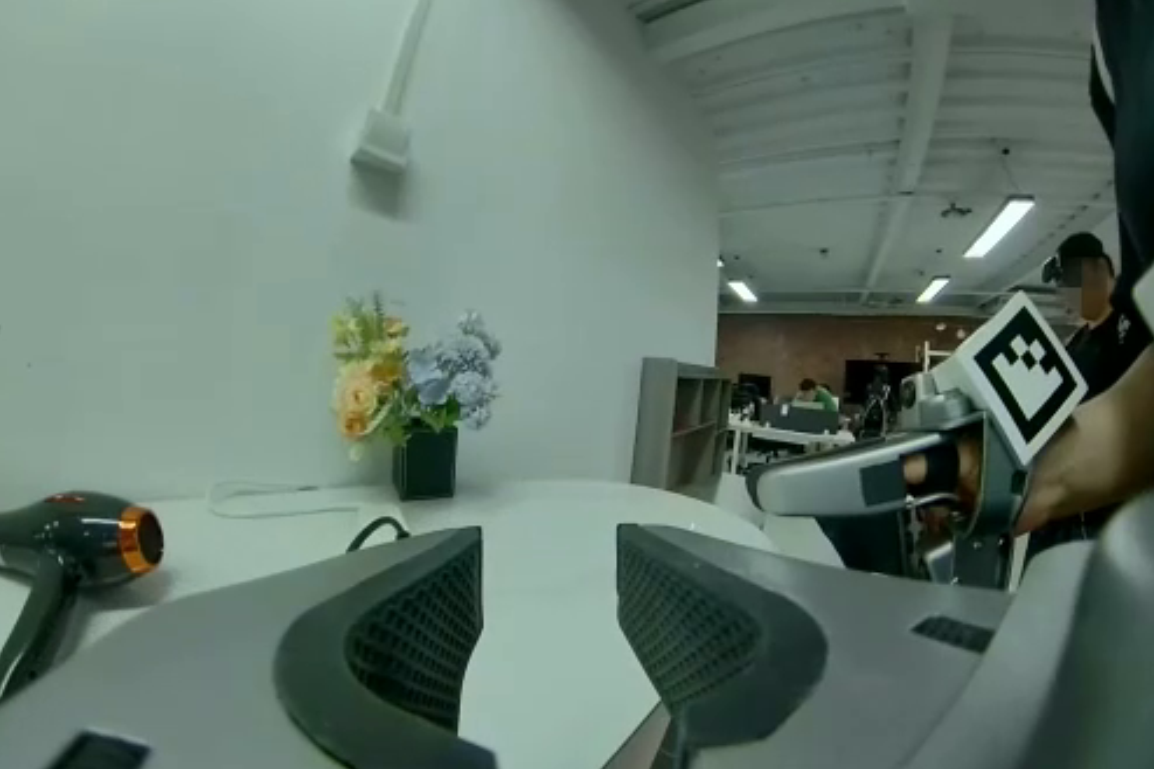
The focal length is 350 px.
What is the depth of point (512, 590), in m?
0.341
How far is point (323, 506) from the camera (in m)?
0.460
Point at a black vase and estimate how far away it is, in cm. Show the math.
Position in the image: (423, 468)
Opposite edges: (393, 465), (454, 465)
Size in pixels = 454 - 393 = 61 px
True size ~ 9.8 cm
Depth = focal length * true size / size in pixels = 350 * 9.8 / 61 = 56.2 cm
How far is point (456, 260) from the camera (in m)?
0.697
